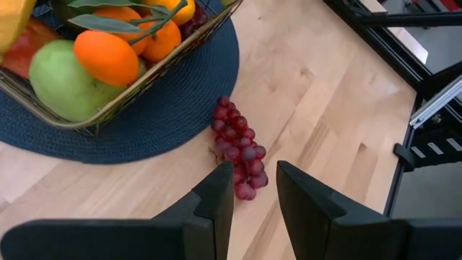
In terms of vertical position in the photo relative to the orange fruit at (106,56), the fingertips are further down.
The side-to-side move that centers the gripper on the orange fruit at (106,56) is 9.4 centimetres left.
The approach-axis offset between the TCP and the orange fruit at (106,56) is 6.5 centimetres.
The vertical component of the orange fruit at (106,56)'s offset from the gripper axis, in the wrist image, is 5.0 centimetres up.
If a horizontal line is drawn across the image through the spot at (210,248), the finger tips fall above it.
